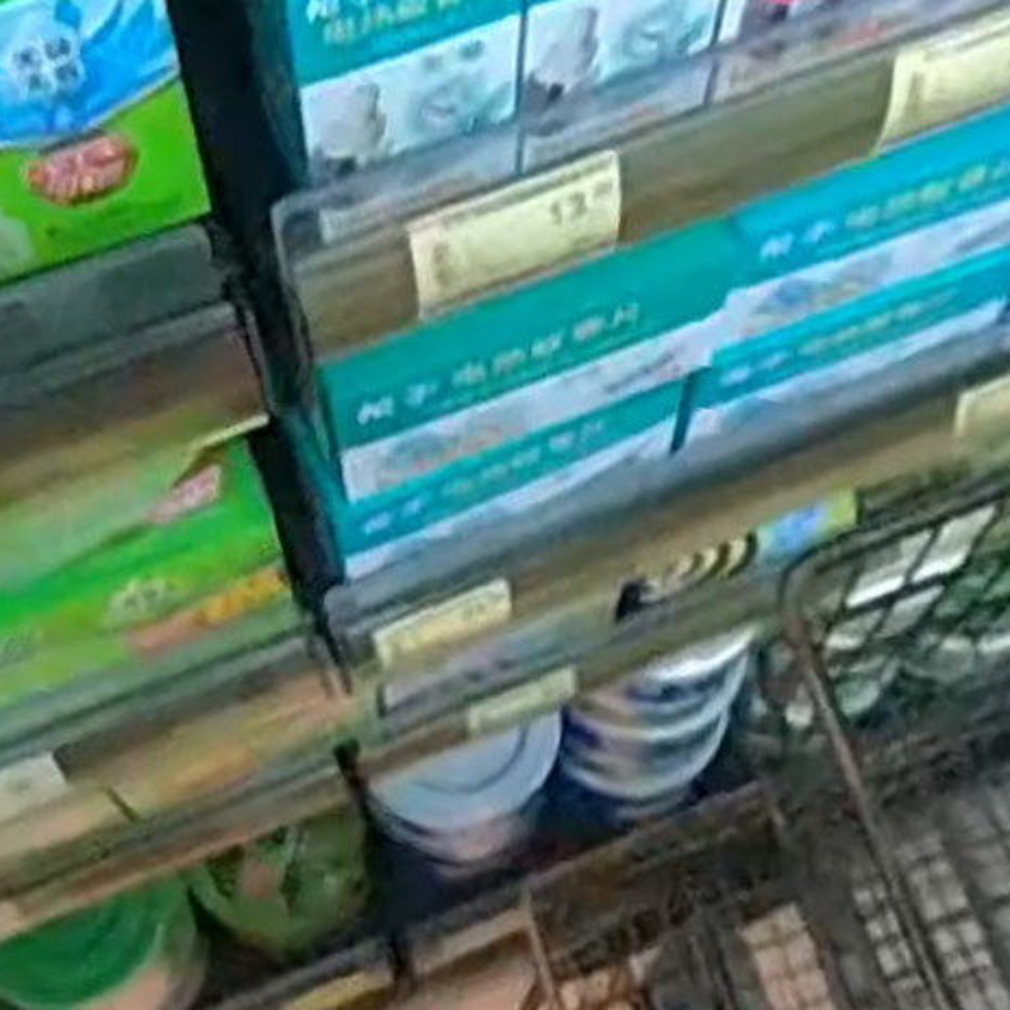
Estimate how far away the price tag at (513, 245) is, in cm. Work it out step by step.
Edges: (413, 271), (621, 190)
Real size ≈ 6.6 cm
Apparent size = √((621 - 413)² + (271 - 190)²) = 223 px
Focal length ≈ 1540 px
Depth = focal length · real size / apparent size = 1540 · 6.6 / 223 = 45.6 cm
